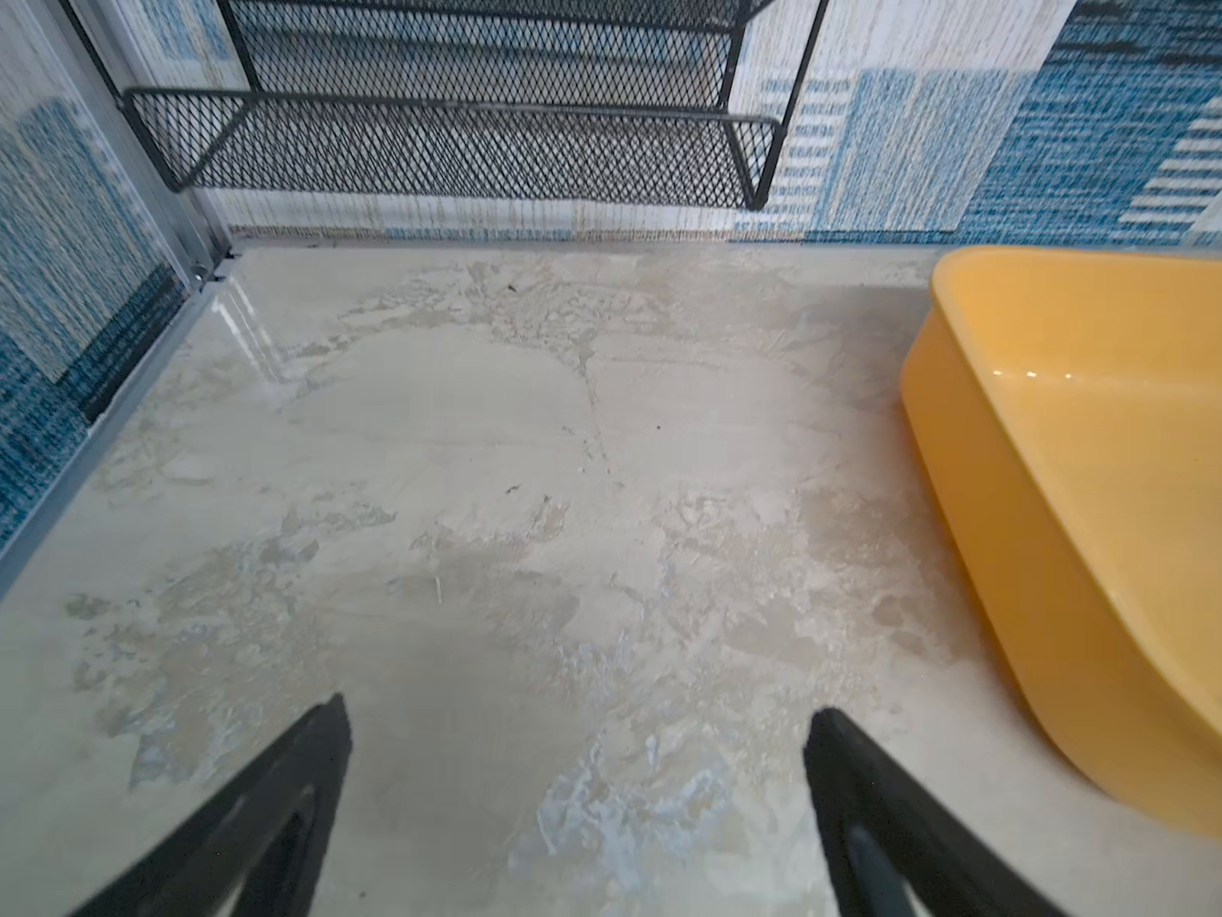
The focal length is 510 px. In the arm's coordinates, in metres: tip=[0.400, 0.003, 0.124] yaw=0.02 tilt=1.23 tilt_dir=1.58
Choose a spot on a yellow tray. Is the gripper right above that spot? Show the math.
Yellow tray: pixel (984, 445)
Where the gripper would land: (579, 835)
Offset right in the picture ≈ 0.164 m
Offset up in the picture ≈ 0.113 m
Picture right, in the arm's axes = (cos(yaw), sin(yaw)) = (cos(0.02), sin(0.02)) = (1.000, 0.020)
Picture up, in the arm's axes = (-sin(yaw), cos(yaw)) = (-0.020, 1.000)
Move = offset right × picture right + offset up × picture up = 0.164 × (1.000, 0.020) + 0.113 × (-0.020, 1.000) = (0.162, 0.116) m
Target = tip + move = (0.400, 0.003) + (0.162, 0.116) = (0.562, 0.119) m
Distance to move = √(0.162² + 0.116²) = 0.199 m
Lined up (within 0.02 m)? 0.199 ≥ 0.02, so no
